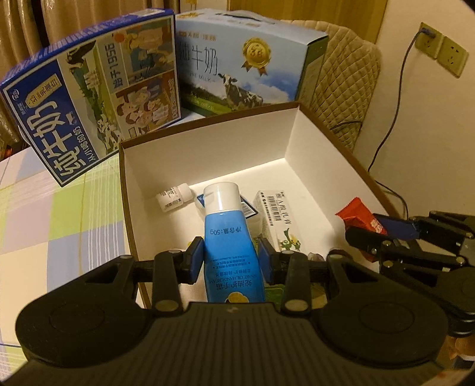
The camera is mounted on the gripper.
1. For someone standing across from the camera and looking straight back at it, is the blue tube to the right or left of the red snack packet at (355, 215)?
right
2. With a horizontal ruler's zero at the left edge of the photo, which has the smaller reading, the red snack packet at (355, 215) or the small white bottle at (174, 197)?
the small white bottle
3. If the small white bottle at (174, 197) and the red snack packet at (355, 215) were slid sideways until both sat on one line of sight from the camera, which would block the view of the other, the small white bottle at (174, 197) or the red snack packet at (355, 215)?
the red snack packet
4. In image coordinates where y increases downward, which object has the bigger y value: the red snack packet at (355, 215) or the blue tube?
the blue tube
